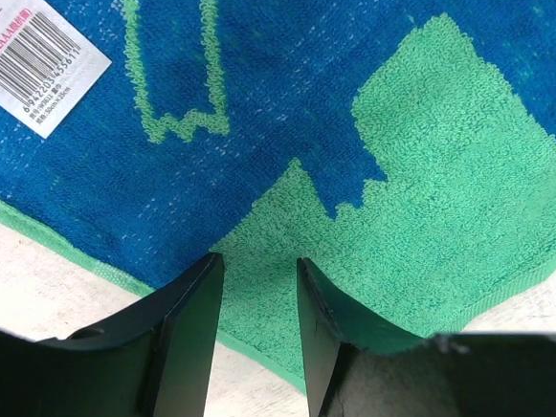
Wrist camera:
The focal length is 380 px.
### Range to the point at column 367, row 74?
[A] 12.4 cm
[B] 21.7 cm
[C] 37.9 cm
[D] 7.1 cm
A

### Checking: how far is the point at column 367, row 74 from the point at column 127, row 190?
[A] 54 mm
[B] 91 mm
B

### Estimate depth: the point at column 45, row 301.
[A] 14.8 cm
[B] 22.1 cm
A

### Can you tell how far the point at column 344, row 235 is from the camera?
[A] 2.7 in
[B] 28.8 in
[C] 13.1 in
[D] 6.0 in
D

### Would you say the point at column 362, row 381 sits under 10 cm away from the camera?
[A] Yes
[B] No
A

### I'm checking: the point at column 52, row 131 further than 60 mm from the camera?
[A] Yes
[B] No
A

